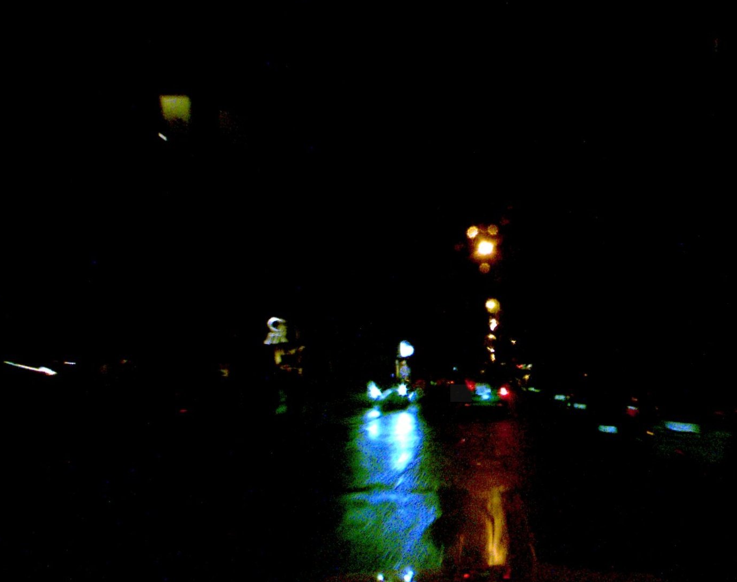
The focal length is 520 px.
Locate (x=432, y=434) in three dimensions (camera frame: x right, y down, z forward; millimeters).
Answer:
(1585, 3608, 13072)

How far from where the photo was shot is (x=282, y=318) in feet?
64.0

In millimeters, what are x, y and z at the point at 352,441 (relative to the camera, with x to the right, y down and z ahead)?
(-389, 3386, 11930)

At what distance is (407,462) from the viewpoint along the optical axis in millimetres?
8938

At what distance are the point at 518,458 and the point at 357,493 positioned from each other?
11.0 feet

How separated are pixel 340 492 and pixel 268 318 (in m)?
13.3

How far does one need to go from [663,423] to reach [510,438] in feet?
18.9

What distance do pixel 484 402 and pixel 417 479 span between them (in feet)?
36.8

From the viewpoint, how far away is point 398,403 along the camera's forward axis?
2552 cm

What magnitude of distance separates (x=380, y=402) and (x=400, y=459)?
1644 cm

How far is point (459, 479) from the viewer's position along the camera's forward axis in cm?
738

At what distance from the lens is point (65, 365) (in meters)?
18.2

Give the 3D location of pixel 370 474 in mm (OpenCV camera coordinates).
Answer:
(-7, 2824, 8035)

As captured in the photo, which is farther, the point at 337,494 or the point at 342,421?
the point at 342,421

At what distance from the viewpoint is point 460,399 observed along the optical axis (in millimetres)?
18699

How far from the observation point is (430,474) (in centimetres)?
791

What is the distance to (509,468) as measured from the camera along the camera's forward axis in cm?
815

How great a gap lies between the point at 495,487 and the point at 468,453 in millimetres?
2886

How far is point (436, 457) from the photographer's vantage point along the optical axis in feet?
30.5
